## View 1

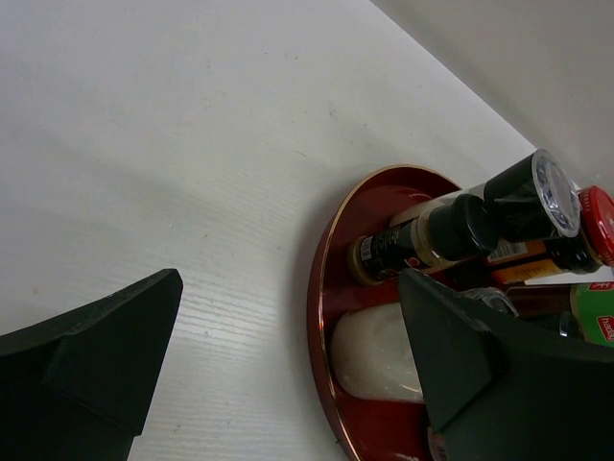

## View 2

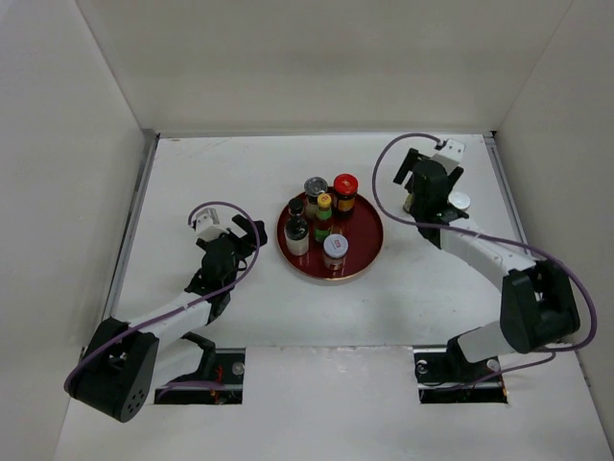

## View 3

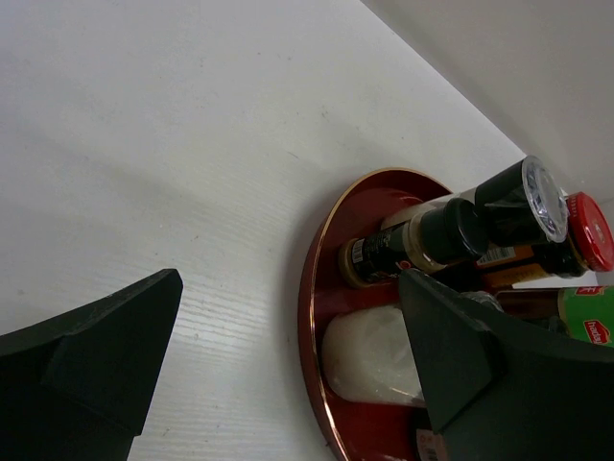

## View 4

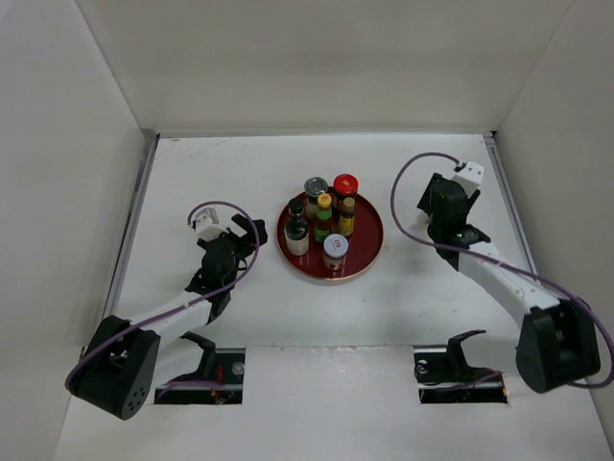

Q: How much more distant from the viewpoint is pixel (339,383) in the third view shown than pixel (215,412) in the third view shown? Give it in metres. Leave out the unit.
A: 0.036
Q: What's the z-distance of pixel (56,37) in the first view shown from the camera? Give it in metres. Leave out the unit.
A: 0.221
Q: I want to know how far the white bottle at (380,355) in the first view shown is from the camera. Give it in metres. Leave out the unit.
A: 0.229
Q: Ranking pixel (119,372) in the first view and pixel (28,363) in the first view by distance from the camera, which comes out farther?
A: pixel (119,372) in the first view
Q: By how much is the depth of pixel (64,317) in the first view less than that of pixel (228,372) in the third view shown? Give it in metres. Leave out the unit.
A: 0.128
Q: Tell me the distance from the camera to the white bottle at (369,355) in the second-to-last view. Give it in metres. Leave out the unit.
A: 0.231
